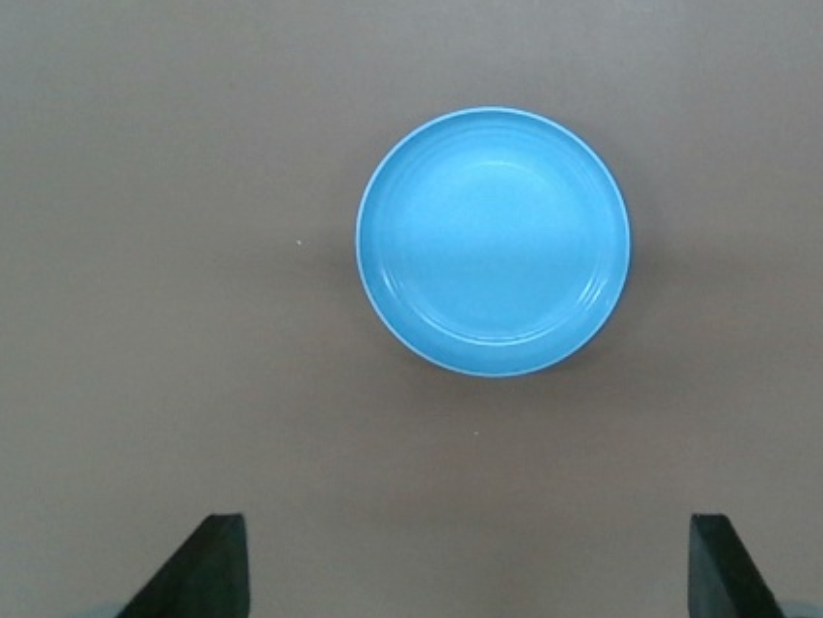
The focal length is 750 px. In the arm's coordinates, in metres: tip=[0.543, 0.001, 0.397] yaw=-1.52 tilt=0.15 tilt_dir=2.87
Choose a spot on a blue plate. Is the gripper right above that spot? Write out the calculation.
Blue plate: pixel (492, 223)
Spot straight below the gripper: (527, 209)
Offset right in the image ≈ -0.027 m
Offset up in the image ≈ -0.010 m
Image right, in the arm's axes = (cos(yaw), sin(yaw)) = (cos(-1.52), sin(-1.52)) = (0.051, -0.999)
Image up, in the arm's axes = (-sin(yaw), cos(yaw)) = (0.999, 0.051)
Move = offset right · image right + offset up · image up = -0.027 · (0.051, -0.999) + (-0.010) · (0.999, 0.051) = (-0.011, 0.026) m
Goal = tip + move = (0.543, 0.001) + (-0.011, 0.026) = (0.532, 0.027) m
Distance to move = √((-0.011)² + 0.026²) = 0.028 m
Lined up (within 0.02 m)? 0.028 ≥ 0.02, so no
